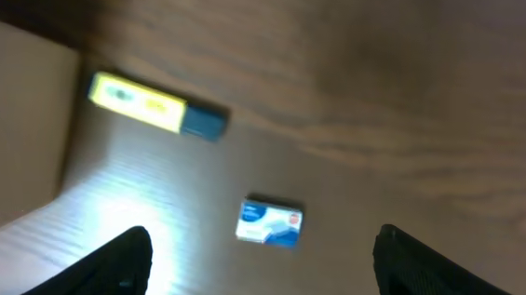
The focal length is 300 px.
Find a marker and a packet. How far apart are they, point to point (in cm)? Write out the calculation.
Marker: at (155, 105), depth ≈ 24.4 cm
Packet: at (268, 223), depth ≈ 25.6 cm
Gap across the image ≈ 13.5 cm
Depth gap = 25.6 - 24.4 = 1.2 cm
Straight-line distance = sqrt(gap across the image^2 + depth gap^2) = sqrt(13.5^2 + 1.2^2) = 13.6 cm
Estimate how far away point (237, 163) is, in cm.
26.7
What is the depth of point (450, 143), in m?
0.274
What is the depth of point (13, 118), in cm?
19.2
